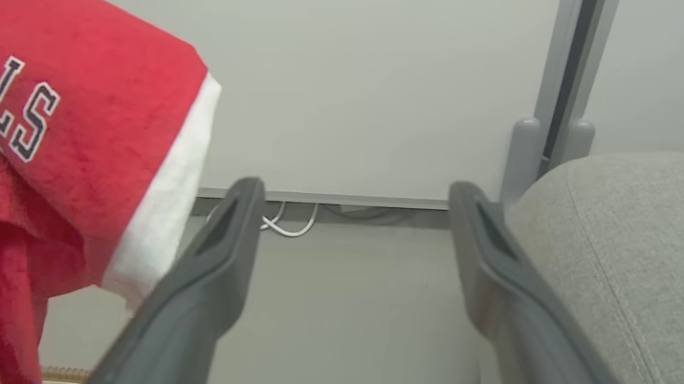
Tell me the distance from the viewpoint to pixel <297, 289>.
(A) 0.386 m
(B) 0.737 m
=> (B) 0.737 m
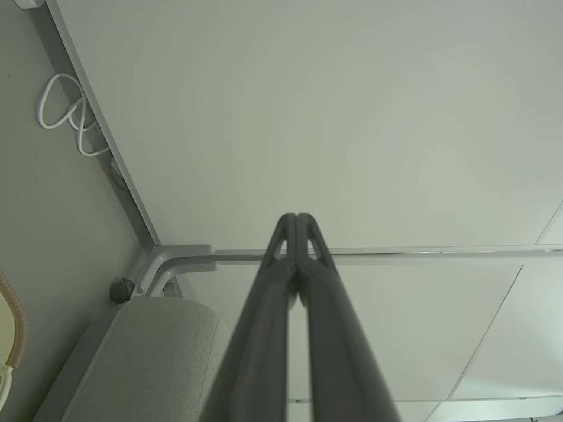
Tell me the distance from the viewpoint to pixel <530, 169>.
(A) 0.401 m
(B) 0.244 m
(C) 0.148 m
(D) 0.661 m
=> (D) 0.661 m
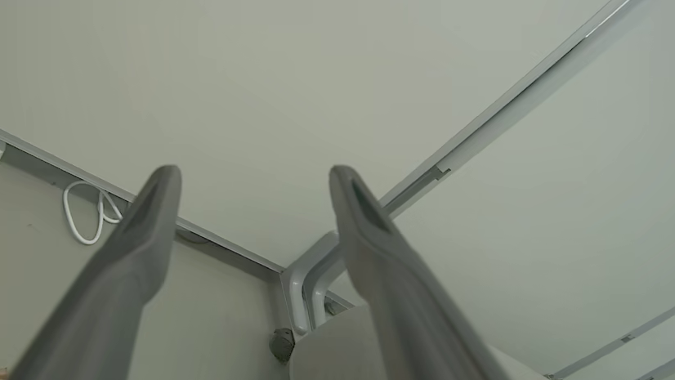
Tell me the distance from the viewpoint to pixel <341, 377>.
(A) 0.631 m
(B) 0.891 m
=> (A) 0.631 m
